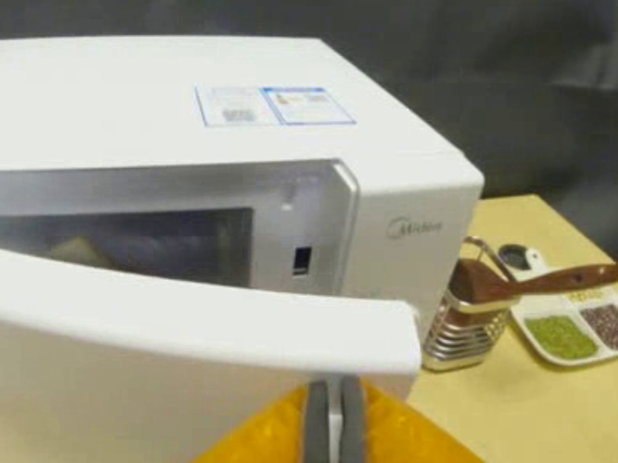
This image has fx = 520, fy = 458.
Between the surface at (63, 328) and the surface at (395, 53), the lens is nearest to the surface at (63, 328).
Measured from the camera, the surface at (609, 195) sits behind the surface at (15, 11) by 365 millimetres.
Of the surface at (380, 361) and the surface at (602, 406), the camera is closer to the surface at (380, 361).
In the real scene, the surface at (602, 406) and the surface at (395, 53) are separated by 549 millimetres, point to point.
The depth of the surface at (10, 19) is 455 millimetres.
